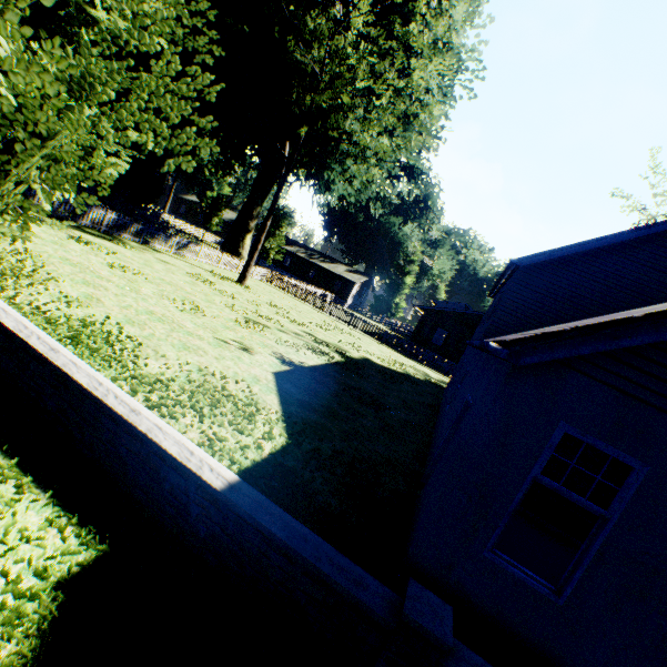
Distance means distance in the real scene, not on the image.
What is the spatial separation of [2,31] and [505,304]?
14479 millimetres

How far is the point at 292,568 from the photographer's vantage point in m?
3.41

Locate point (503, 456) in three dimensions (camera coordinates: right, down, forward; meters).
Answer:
(2.25, 1.63, 4.68)

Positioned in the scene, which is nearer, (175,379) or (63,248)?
(175,379)

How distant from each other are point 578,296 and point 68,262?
58.0ft

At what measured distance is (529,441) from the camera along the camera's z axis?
15.0ft

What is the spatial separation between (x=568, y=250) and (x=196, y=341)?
42.9ft

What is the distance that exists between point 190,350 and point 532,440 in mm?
7839

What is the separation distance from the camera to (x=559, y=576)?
6792mm

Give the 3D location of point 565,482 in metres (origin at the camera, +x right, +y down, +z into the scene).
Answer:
(5.76, 3.69, 8.72)

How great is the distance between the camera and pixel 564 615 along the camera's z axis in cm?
442

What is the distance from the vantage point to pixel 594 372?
14.3 ft

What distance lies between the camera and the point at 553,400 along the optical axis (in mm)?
4499

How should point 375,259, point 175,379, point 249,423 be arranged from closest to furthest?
point 249,423 → point 175,379 → point 375,259

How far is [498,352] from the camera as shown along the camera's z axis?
4.20m

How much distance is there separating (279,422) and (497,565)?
4.59 metres

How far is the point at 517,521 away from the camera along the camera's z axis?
838 cm

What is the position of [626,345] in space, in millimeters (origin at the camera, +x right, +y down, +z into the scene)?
(3285, 135, 3917)

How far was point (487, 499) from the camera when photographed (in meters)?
4.73

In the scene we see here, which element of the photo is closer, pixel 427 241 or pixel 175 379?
pixel 175 379

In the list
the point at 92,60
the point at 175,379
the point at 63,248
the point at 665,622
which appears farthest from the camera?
the point at 63,248

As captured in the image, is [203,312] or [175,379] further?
[203,312]

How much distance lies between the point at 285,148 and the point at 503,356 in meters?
24.9
